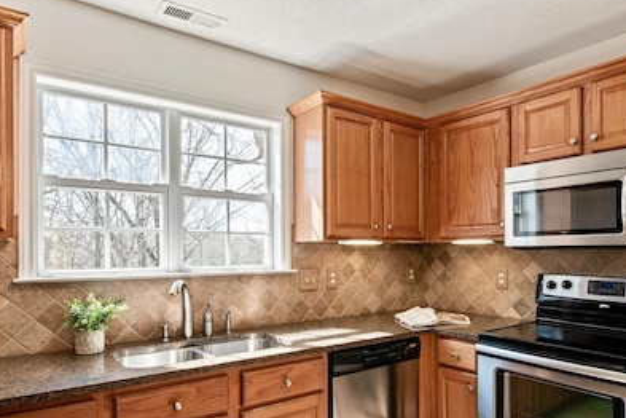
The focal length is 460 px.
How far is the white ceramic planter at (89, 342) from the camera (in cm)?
202.0
